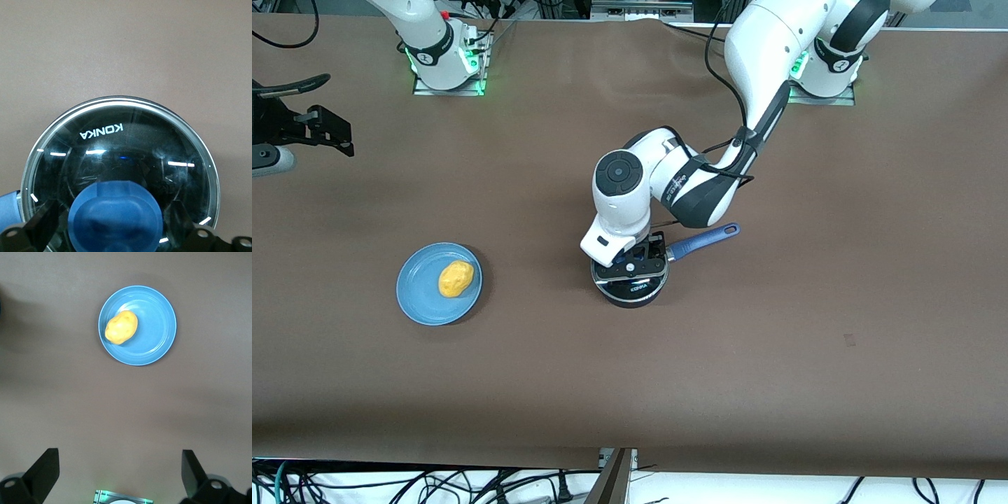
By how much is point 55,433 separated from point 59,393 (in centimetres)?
13.1

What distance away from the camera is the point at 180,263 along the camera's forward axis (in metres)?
0.507

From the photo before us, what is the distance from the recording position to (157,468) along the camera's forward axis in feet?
2.115

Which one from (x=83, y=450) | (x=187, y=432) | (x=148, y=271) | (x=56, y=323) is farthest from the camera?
(x=83, y=450)

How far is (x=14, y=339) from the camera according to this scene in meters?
0.586

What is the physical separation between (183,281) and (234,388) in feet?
1.051

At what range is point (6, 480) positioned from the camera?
4.32 inches

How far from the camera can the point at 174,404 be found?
0.592 metres

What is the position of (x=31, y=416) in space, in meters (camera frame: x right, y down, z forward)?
(-0.282, 0.116, 0.637)

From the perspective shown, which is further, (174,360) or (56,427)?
(56,427)

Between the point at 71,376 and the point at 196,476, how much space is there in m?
0.525

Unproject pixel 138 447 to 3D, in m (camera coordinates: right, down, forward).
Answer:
(0.038, 0.210, 0.633)

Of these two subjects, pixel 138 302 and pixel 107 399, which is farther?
pixel 107 399

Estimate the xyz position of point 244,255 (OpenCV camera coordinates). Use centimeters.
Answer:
(28.9, -29.8, 49.2)

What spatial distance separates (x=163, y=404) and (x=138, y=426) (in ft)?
0.332

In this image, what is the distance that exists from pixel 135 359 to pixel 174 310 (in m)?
0.162

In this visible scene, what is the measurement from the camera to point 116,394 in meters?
0.599

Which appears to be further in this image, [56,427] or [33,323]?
[56,427]

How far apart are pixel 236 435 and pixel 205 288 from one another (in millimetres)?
426

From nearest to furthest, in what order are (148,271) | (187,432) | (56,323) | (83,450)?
(148,271), (56,323), (187,432), (83,450)

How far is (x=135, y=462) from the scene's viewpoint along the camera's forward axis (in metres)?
0.645

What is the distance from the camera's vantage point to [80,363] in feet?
1.924

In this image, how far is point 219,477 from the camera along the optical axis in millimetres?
636
